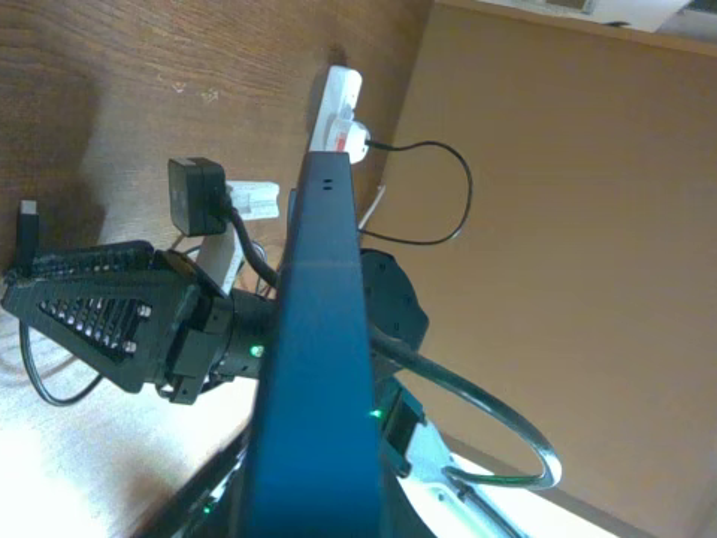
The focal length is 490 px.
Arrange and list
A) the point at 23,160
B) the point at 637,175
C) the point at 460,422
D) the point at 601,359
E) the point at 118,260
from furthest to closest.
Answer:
the point at 460,422
the point at 601,359
the point at 637,175
the point at 118,260
the point at 23,160

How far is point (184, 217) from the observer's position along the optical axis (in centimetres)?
27.6

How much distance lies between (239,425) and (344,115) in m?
0.463

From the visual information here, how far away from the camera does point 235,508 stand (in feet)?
0.216

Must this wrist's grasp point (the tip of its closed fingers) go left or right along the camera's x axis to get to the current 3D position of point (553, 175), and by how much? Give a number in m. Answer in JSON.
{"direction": "right", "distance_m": 0.356}

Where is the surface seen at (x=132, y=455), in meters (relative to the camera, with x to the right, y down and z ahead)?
(-0.218, 0.179, 0.450)

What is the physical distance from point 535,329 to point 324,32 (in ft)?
2.227

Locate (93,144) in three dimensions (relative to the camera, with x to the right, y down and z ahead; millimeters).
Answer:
(-161, -76, 283)

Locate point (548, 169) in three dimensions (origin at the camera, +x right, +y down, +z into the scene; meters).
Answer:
(0.341, -0.179, 0.893)

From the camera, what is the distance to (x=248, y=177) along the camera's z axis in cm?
47.6

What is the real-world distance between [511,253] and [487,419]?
346 millimetres

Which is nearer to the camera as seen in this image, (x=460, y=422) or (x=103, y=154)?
(x=103, y=154)

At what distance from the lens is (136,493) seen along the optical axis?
48.5 cm

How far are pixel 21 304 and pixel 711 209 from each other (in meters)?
0.970

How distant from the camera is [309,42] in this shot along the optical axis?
1.634 feet

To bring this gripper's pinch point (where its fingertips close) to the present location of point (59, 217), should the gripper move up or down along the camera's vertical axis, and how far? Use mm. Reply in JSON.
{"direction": "up", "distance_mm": 65}

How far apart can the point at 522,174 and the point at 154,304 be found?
2.633 ft

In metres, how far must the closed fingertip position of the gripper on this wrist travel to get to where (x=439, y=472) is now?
0.309

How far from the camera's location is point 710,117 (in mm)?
812

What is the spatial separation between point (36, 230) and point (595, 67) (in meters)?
0.887

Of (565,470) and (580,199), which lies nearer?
(580,199)

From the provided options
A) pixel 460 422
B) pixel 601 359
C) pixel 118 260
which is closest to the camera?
pixel 118 260

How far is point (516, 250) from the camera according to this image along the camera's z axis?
934mm

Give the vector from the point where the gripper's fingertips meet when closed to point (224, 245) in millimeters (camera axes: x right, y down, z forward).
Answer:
(-73, -48, 190)

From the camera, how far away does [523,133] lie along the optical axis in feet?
2.943

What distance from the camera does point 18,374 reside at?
0.942 feet

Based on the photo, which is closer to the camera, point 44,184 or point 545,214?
point 44,184
